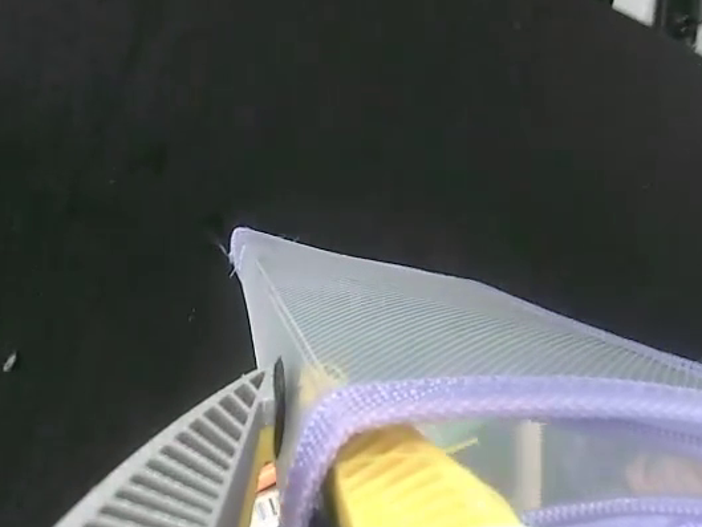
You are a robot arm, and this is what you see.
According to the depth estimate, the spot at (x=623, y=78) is 384 millimetres from the camera.
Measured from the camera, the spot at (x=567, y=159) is 366 millimetres away.
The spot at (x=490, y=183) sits 351 millimetres from the camera.
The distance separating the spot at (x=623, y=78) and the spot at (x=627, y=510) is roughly 321 millimetres.
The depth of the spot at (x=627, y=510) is 136 millimetres.
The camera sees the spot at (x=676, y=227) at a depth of 381 millimetres.
